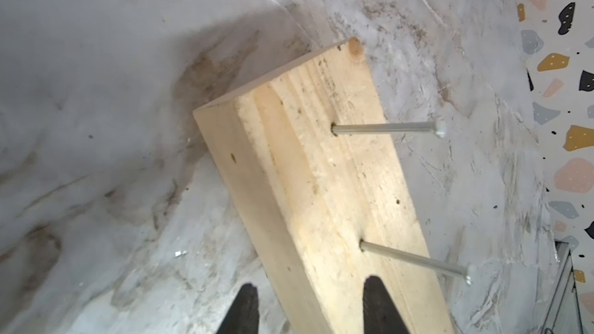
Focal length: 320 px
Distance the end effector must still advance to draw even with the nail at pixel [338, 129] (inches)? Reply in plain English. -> Only counting the approach direction, the nail at pixel [338, 129] is forward of the fingertip plane by 2.2 in.
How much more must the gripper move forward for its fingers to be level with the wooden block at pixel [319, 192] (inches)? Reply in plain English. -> Along the tool axis, the wooden block at pixel [319, 192] sits beyond the tool tip by 1.5 in.
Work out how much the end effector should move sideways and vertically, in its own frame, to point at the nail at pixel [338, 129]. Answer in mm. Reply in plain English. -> The alignment correction needed for the nail at pixel [338, 129] in the gripper frame is 16 mm right and 25 mm up.
